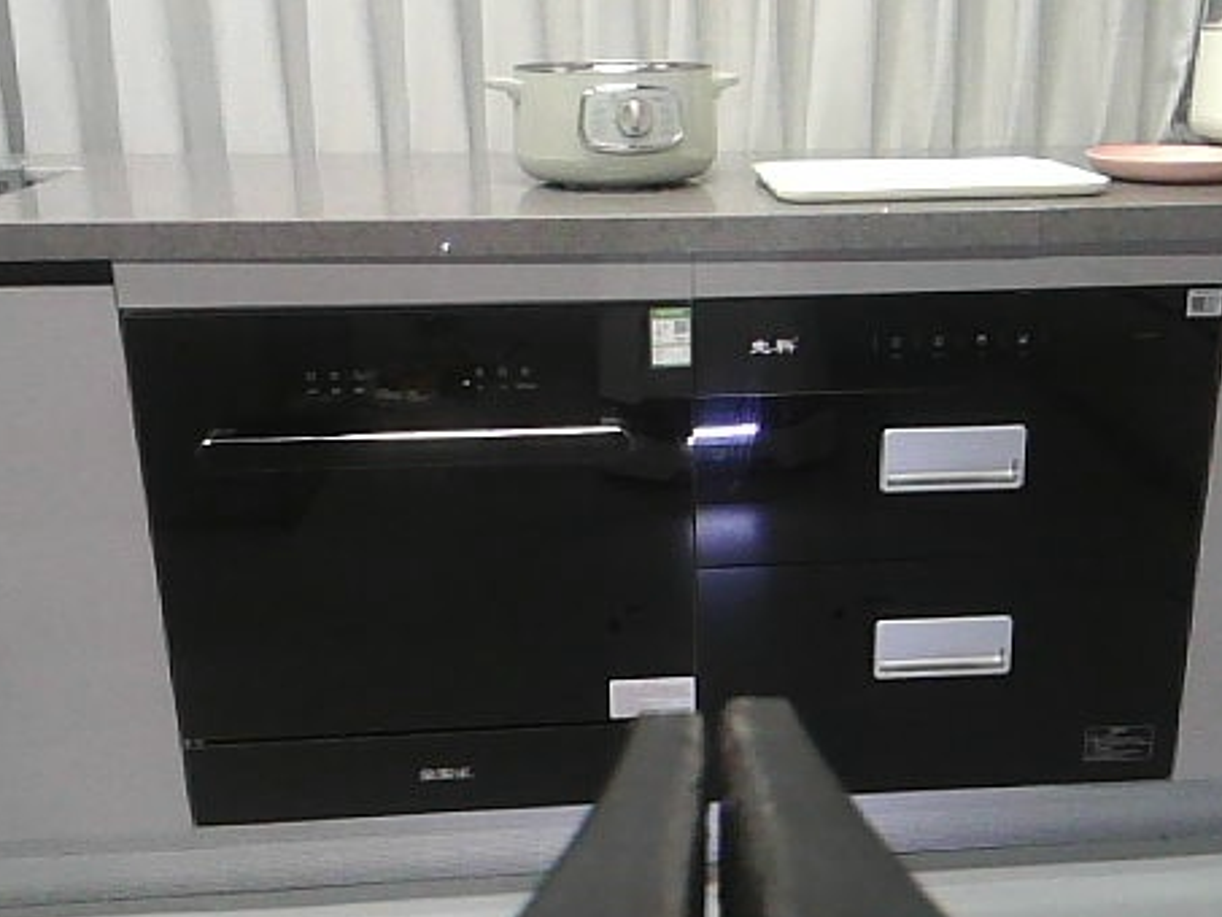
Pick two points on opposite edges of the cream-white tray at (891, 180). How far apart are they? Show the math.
Real size: about 39.1 cm
Edges: (759, 182), (1104, 177)
Apparent size = sqrt((1104 - 759)^2 + (182 - 177)^2) = 345 px
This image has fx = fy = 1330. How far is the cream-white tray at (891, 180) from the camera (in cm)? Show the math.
Depth = focal length * real size / apparent size = 1330 * 39.1 / 345 = 150.7 cm
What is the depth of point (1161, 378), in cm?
149.6
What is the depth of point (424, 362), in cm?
141.6
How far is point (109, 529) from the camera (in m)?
1.44
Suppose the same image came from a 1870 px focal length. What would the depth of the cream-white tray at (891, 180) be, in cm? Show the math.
Depth = focal length * real size / apparent size = 1870 * 39.1 / 345 = 211.9 cm
